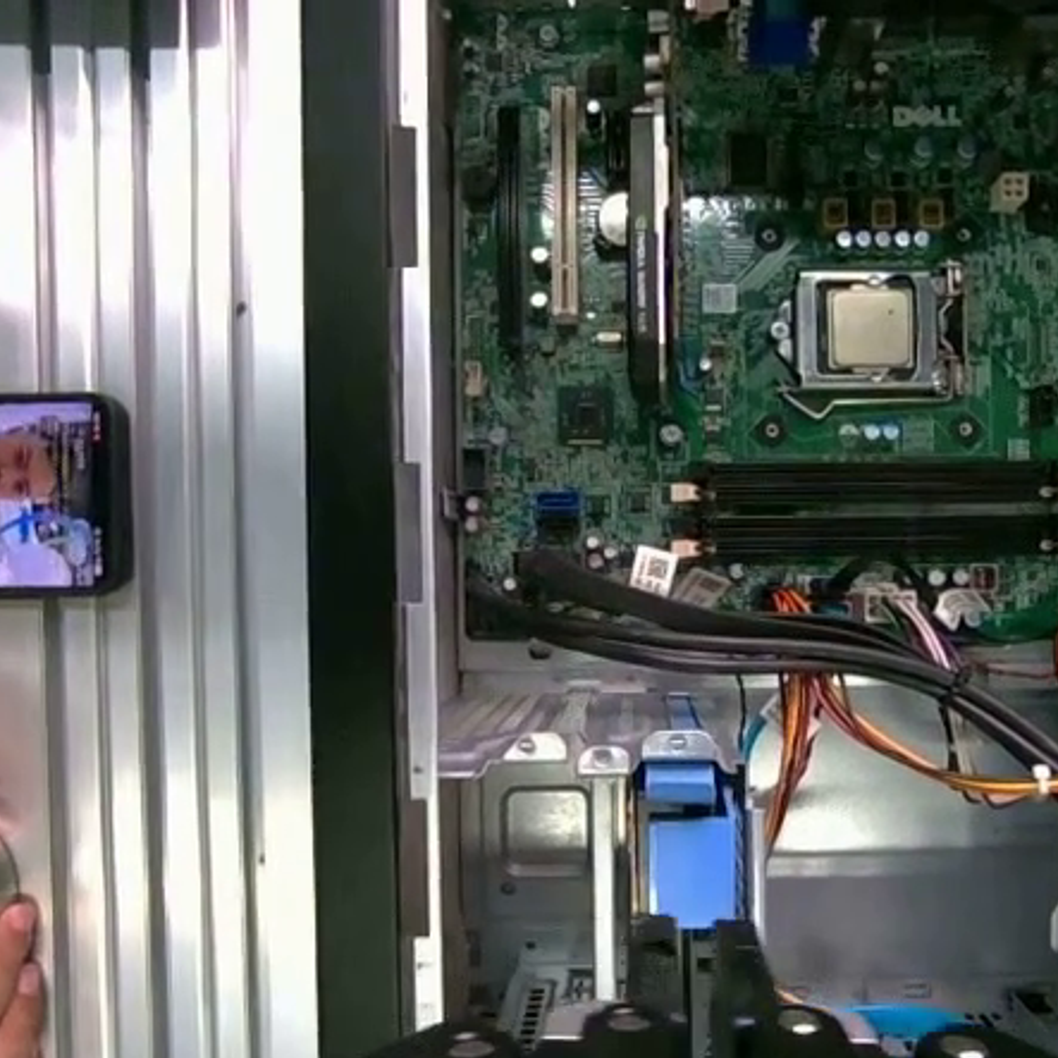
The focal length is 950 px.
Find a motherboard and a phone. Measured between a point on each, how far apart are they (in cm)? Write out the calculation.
Motherboard: pixel (779, 249), depth ≈ 36.4 cm
Phone: pixel (1, 488), depth ≈ 36.8 cm
Offset in the image plane ≈ 31.9 cm
Depth offset = 36.8 − 36.4 = 0.4 cm
Distance = √(offset in the image plane² + depth offset²) = √(31.9² + 0.4²) = 31.9 cm
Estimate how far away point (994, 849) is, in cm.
38.3
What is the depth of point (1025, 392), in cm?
36.5
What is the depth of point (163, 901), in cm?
38.5
